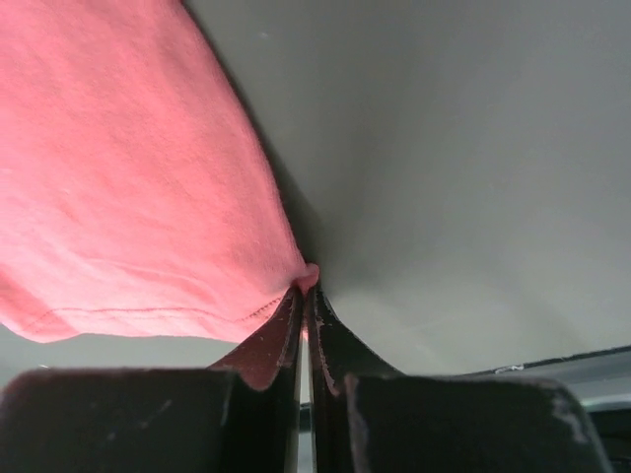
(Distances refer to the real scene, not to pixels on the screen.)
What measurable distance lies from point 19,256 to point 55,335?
0.219 ft

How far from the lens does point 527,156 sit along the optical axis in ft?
0.297

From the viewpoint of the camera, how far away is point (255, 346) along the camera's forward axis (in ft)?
0.287

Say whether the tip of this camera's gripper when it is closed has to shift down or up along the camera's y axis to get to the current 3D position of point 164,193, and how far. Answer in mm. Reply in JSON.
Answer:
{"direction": "up", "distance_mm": 35}

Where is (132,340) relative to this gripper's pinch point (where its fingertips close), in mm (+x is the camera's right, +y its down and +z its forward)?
(-101, 37, 70)

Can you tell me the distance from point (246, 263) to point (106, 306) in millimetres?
95

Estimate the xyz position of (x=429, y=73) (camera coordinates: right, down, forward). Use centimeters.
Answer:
(2.4, -3.5, 8.1)

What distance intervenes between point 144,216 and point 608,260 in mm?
145

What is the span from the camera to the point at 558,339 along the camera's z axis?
0.467 ft

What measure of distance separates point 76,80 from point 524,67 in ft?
0.344

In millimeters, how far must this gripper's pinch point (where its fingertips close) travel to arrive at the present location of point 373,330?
35

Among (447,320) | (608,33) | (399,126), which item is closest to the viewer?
(608,33)

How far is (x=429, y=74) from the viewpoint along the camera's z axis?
3.19 inches

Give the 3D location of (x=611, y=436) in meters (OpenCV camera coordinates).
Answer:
(0.130, 0.086, 0.168)

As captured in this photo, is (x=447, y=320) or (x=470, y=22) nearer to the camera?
(x=470, y=22)

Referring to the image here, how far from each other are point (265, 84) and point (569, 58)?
0.206ft

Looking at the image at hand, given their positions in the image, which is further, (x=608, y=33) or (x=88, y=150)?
(x=88, y=150)

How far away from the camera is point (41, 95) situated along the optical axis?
103 mm

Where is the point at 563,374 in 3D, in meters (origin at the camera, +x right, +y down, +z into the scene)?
(0.102, 0.056, 0.158)

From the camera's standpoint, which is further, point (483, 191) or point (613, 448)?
point (613, 448)

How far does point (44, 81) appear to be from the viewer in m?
0.099

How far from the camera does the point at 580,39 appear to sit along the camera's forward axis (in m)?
0.071

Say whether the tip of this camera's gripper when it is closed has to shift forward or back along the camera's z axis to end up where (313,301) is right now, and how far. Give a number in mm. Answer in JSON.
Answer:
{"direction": "back", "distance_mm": 25}

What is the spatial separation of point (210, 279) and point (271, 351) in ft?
0.241

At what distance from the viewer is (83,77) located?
0.315ft

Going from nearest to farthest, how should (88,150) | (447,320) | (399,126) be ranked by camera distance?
1. (399,126)
2. (88,150)
3. (447,320)

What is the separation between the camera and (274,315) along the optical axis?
0.359ft
